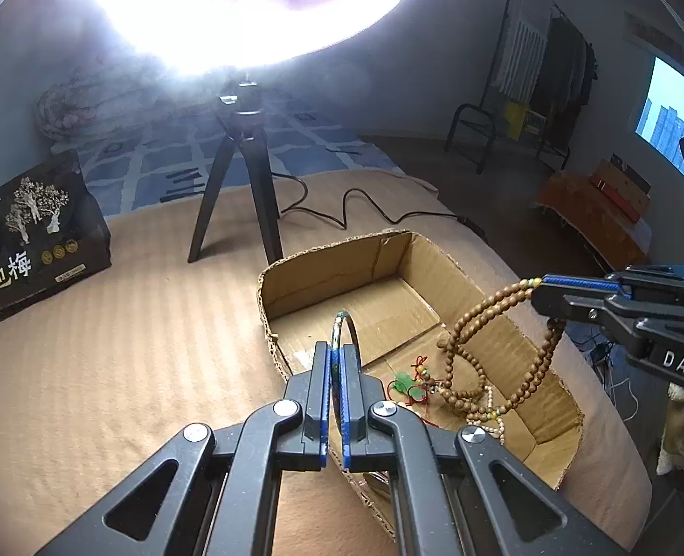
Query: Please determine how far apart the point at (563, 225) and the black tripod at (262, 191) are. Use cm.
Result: Estimated: 160.4 cm.
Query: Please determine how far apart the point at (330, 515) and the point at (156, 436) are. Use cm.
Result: Estimated: 14.2 cm.
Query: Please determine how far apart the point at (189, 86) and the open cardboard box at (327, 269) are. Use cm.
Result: Estimated: 85.7 cm.
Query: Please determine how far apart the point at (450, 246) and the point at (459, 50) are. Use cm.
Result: Estimated: 185.9 cm.
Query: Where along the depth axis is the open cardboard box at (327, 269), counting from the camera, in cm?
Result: Estimated at 25.6 cm.
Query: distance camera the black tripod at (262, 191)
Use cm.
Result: About 23.9 cm.
